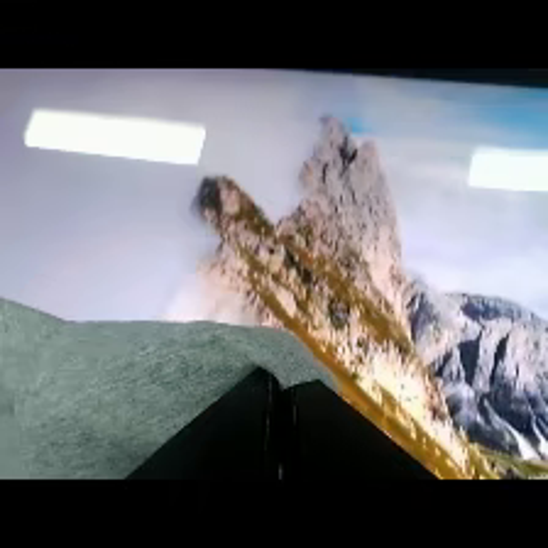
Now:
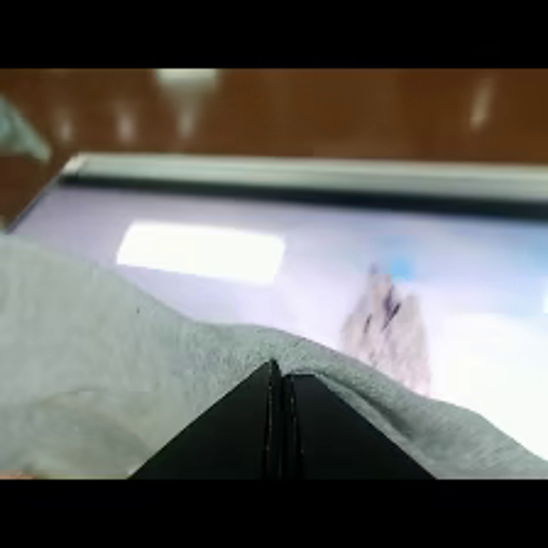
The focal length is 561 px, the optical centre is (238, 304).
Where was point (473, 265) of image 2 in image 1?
[427, 111]
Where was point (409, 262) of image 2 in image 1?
[365, 109]
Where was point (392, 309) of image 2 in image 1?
[349, 156]
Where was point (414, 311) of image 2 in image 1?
[372, 159]
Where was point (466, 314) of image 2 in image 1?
[420, 159]
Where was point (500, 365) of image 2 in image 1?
[450, 206]
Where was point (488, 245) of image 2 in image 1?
[442, 91]
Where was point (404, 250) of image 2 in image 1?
[360, 97]
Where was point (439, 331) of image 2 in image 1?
[394, 176]
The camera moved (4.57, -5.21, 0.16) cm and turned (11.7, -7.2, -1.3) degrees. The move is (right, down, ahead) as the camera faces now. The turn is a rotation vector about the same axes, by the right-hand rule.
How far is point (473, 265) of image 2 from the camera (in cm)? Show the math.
In image 1: (427, 111)
Lens distortion: small
With the camera's turn undone = (427, 111) rotated by (-11.7, 7.2, 1.3) degrees = (501, 231)
Parallax in y = 231 - 265 = -34 px
Pixels from centre = 231 - 304 = -73 px
Depth = (focal length × move down - pixels from centre × move ahead) / parallax = (561 × (-5.21) - (-73) × 0.16) / (-34) = (-2922.81 - (-11.68)) / (-34) = -2911.13 / (-34) = 85.6 cm
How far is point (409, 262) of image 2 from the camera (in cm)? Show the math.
In image 1: (365, 109)
Lens distortion: small
With the camera's turn undone = (365, 109) rotated by (-11.7, 7.2, 1.3) degrees = (437, 230)
Parallax in y = 230 - 262 = -32 px
Pixels from centre = 230 - 304 = -74 px
Depth = (focal length × move down - pixels from centre × move ahead) / parallax = (561 × (-5.21) - (-74) × 0.16) / (-32) = (-2922.81 - (-11.84)) / (-32) = -2910.97 / (-32) = 91.0 cm
